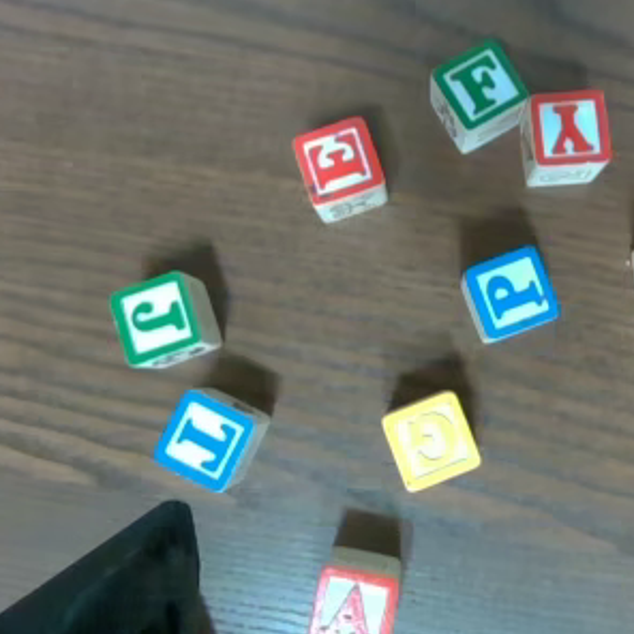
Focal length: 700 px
If the photo were flipped upside down, which of the red-framed cube at (337, 155) or the blue-framed cube at (508, 288) would end up nearer the top edge?
(A) the red-framed cube (B) the blue-framed cube

(B)

Once the picture is given a quarter turn to the left, is the blue-framed cube at (508, 288) positioned lower or higher than the red-framed cube at (337, 155)?
(A) lower (B) higher

(B)

Would choosing the red-framed cube at (337, 155) be an error if the request was for whichever of the red-framed cube at (337, 155) and the blue-framed cube at (508, 288) is further left in the image?
(A) yes (B) no

(B)

